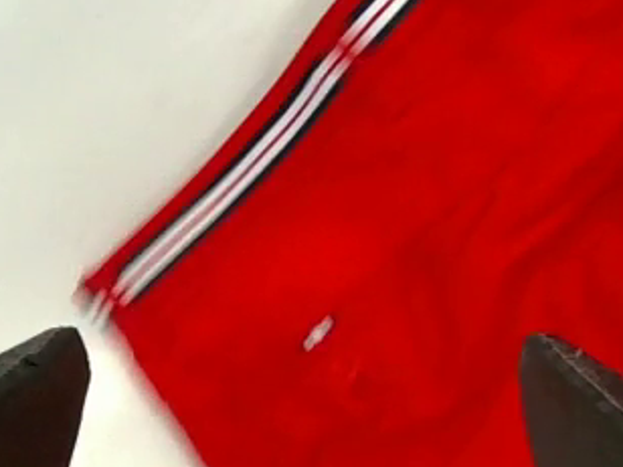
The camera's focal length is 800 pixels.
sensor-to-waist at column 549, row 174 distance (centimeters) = 34.4
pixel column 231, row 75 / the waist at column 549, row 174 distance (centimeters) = 16.3
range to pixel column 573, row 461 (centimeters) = 11.6
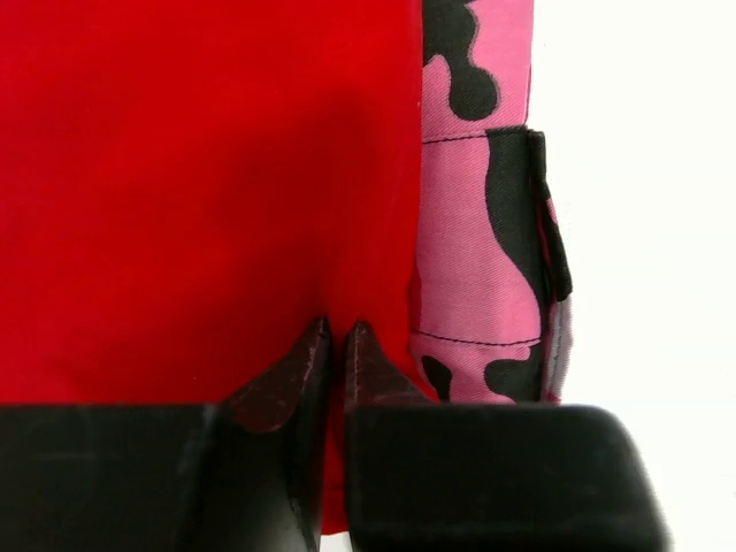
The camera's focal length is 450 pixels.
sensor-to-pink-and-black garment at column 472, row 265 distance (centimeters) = 13.8
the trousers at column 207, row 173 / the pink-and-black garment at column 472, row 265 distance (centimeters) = 8.6
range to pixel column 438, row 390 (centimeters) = 15.3
